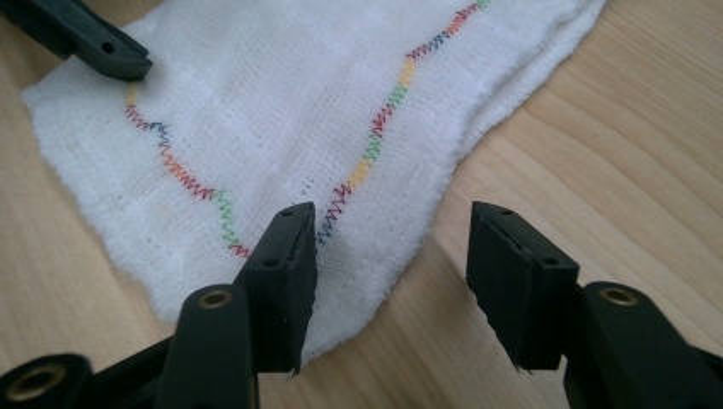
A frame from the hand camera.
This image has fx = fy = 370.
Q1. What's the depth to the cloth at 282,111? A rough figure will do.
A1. The cloth at 282,111 sits about 12 centimeters away.

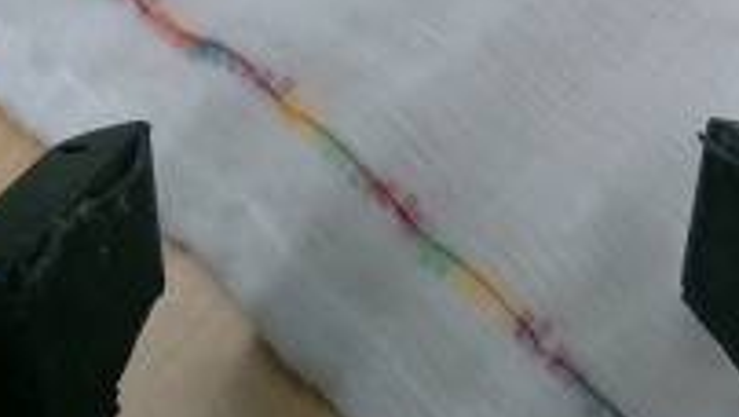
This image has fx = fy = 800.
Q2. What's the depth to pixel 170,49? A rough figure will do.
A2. Pixel 170,49 sits about 14 centimeters away.

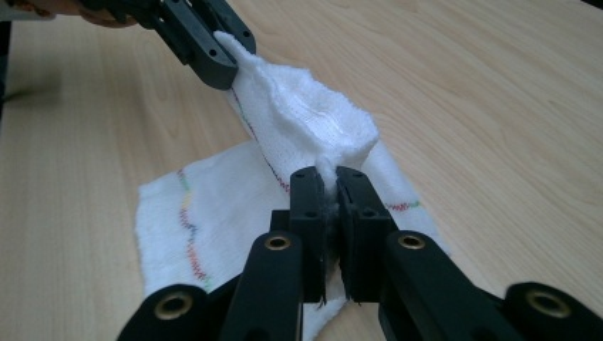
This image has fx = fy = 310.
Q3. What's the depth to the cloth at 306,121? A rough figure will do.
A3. The cloth at 306,121 sits about 11 centimeters away.

